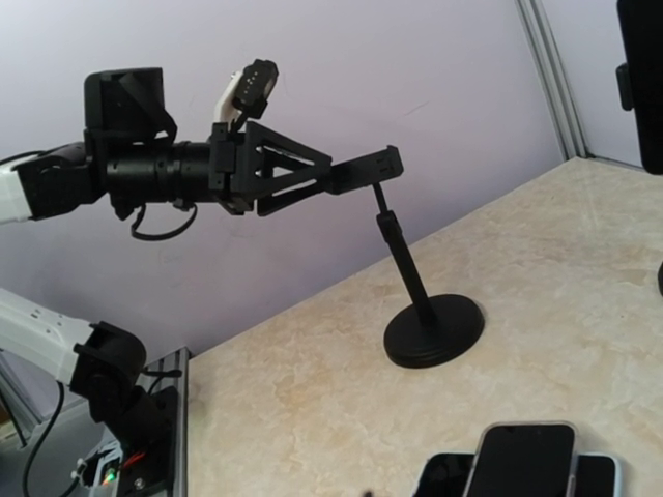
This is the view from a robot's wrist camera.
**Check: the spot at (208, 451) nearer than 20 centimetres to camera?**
no

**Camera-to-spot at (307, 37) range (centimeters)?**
72.8 centimetres

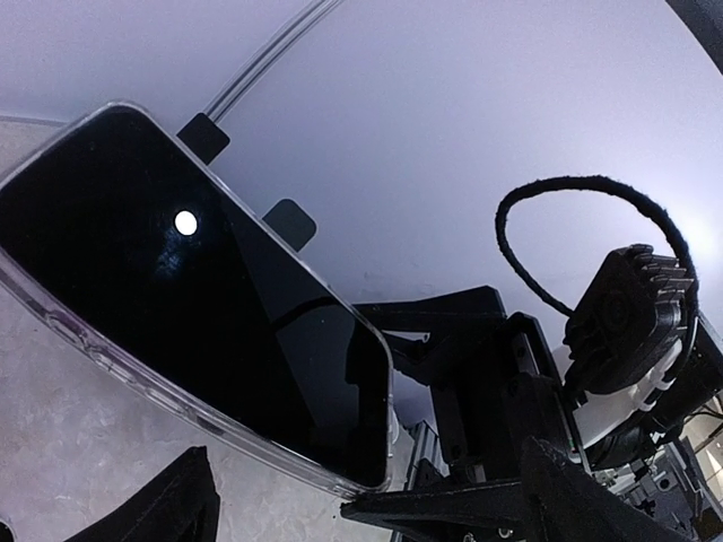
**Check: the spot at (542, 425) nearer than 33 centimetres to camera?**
yes

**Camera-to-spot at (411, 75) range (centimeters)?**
63.8 centimetres

